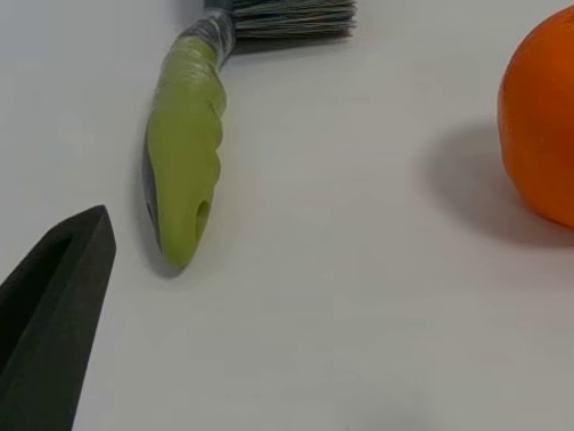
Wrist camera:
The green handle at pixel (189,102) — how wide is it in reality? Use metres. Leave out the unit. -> 0.03
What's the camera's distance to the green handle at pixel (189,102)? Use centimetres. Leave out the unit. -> 29
